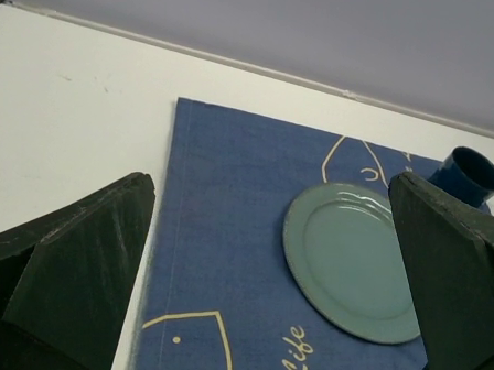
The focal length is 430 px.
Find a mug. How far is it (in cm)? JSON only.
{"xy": [468, 175], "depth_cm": 68.1}
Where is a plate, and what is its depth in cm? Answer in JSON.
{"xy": [341, 241], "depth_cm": 55.1}
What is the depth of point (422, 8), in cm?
73.2
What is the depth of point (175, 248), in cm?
45.9
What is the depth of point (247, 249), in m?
0.493
